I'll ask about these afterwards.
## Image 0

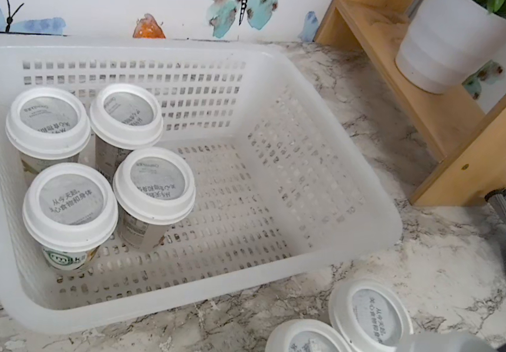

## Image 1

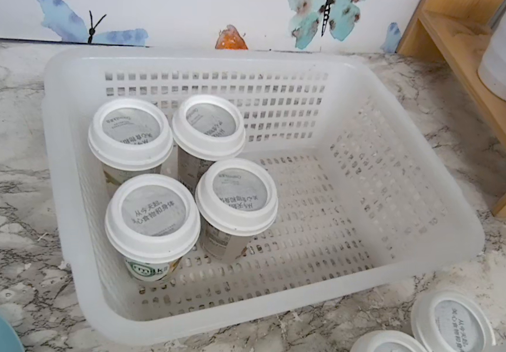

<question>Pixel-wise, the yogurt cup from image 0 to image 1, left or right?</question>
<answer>right</answer>
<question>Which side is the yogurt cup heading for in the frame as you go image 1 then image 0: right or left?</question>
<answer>left</answer>
